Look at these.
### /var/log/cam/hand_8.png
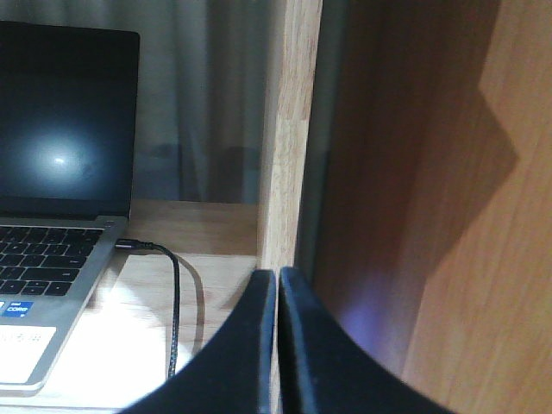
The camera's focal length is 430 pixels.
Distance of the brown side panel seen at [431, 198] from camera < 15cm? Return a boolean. false
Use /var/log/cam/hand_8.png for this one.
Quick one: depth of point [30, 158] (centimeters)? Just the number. 49.0
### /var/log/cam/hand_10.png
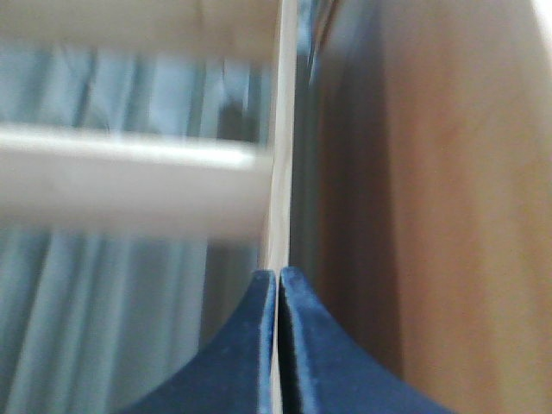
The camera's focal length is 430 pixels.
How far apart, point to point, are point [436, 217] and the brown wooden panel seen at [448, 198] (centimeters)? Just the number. 2.5
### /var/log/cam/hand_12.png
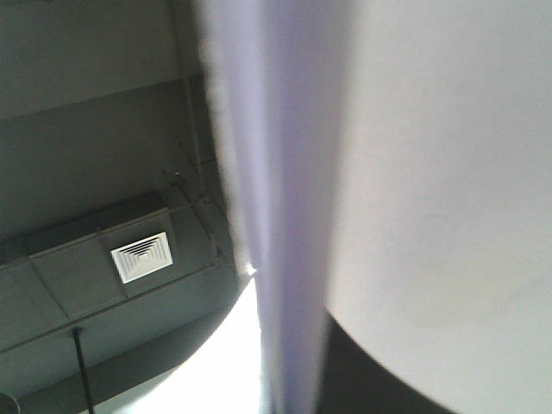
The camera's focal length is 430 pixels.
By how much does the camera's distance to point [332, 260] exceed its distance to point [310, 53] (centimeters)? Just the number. 17.4
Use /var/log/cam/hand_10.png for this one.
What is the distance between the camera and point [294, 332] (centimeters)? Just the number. 8.5
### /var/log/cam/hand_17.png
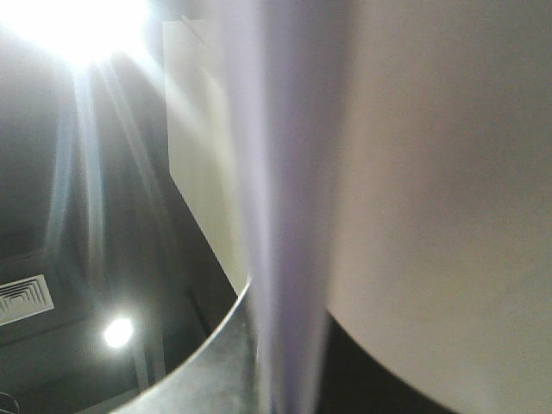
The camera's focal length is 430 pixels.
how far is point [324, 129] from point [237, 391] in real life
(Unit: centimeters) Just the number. 29.7
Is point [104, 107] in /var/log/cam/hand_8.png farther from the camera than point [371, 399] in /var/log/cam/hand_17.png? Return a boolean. true
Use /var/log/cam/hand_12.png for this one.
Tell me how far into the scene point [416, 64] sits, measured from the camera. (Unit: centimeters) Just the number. 23.1
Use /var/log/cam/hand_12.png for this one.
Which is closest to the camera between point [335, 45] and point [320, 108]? point [320, 108]
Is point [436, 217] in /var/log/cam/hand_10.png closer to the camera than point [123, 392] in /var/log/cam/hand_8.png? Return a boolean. false
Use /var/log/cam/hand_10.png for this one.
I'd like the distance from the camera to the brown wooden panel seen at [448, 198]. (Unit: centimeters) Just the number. 35.7
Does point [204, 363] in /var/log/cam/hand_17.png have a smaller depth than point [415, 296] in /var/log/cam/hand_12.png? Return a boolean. true
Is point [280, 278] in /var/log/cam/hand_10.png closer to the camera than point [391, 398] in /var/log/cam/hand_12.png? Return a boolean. false
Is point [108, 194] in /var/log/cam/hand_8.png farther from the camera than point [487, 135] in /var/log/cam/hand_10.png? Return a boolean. true
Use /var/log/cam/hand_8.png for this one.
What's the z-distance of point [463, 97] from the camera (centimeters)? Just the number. 32.1
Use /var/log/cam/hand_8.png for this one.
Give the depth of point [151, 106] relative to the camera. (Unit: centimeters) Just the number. 58.9
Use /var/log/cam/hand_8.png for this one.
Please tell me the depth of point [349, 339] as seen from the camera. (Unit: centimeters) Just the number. 8.2
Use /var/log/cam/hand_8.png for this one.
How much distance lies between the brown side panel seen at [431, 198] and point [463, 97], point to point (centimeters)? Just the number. 8.7
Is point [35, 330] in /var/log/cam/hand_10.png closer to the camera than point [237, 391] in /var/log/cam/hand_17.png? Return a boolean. false
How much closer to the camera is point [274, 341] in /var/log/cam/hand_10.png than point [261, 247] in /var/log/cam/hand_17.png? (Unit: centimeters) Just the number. 18.0
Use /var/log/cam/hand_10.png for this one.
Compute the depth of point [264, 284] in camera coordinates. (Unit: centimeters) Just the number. 10.6
